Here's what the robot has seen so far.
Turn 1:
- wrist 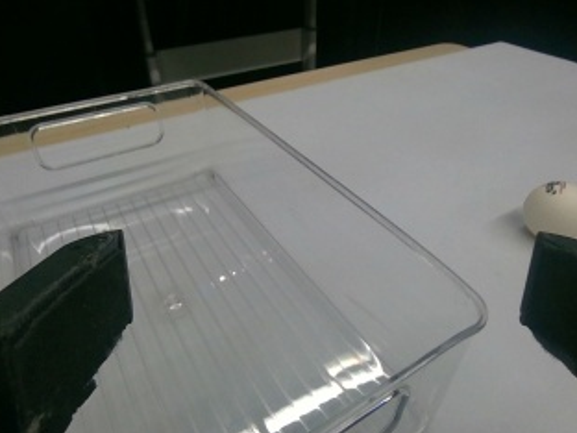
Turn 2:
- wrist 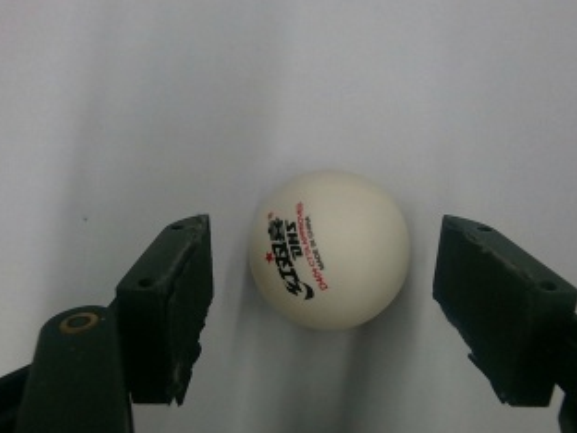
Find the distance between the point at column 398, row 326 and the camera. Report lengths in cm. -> 12.5
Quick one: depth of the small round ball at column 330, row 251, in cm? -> 8.0
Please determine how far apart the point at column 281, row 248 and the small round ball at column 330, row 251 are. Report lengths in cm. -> 1.0
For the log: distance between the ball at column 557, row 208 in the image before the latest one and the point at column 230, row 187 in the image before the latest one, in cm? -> 23.4
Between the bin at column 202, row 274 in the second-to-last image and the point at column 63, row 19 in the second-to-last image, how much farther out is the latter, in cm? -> 87.6
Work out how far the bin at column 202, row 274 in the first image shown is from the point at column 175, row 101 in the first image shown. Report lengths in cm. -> 13.7
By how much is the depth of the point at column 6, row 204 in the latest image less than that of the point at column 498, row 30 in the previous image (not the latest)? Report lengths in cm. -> 98.4
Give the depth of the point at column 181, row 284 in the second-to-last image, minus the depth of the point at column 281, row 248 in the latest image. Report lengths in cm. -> 16.7
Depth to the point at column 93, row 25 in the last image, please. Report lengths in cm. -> 14.4
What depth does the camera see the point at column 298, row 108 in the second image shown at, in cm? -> 13.4
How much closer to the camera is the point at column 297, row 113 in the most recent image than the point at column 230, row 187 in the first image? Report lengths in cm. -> 19.8
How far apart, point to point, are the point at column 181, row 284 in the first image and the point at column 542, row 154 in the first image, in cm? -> 35.0
